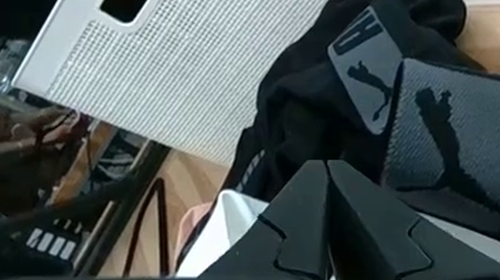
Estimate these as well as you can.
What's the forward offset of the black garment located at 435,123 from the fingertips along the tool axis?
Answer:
About 0.2 inches along the axis.
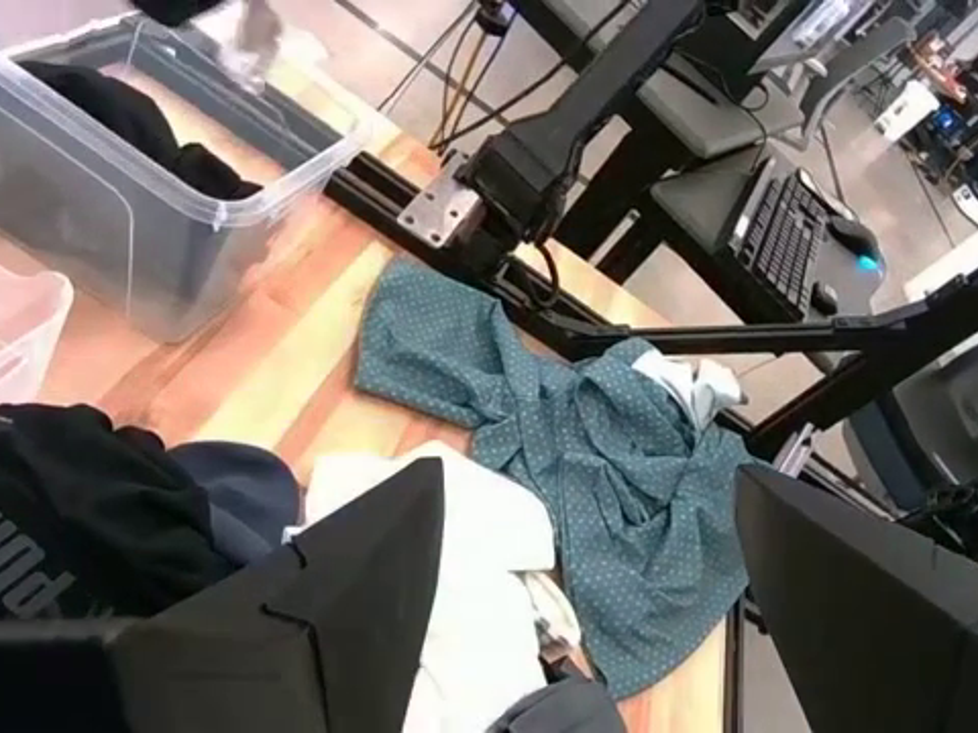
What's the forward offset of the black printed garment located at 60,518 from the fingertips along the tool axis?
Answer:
About 6.2 inches along the axis.
